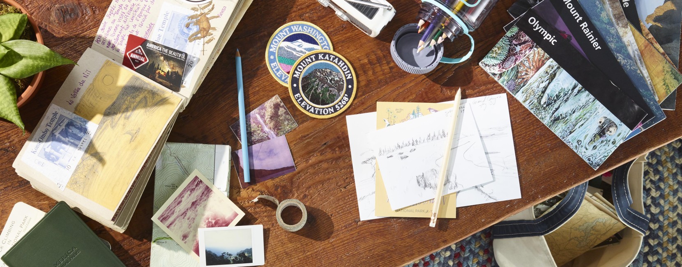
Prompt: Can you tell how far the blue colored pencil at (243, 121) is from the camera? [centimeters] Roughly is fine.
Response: Roughly 61 centimeters.

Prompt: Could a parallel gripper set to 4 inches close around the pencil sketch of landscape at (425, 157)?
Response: No.

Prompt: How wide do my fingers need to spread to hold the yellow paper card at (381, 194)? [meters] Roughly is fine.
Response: I'd say 0.11 meters.

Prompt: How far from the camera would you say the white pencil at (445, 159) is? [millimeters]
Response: It's about 622 millimeters away.

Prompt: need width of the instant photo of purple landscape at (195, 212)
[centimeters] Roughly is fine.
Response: Something like 9 centimeters.

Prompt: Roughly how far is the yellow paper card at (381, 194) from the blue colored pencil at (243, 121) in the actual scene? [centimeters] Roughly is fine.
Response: 20 centimeters

